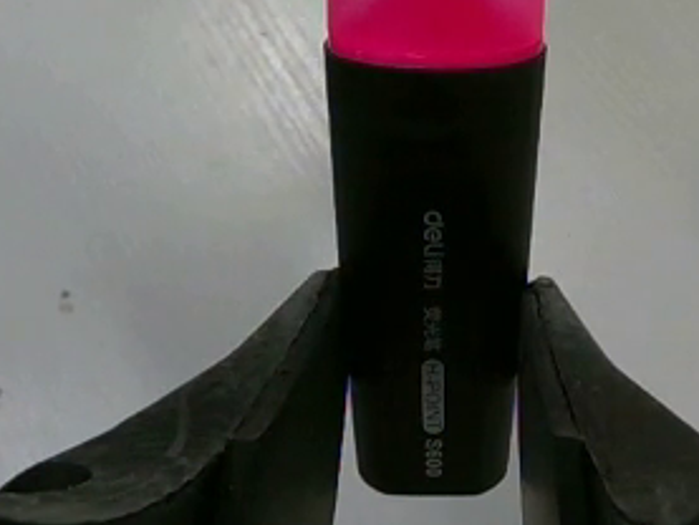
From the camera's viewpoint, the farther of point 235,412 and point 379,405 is point 379,405.
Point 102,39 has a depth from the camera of 15.9 inches.
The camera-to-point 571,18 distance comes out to 14.9 inches.
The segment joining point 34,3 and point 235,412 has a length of 14.0 inches.
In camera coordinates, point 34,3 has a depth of 16.1 inches.
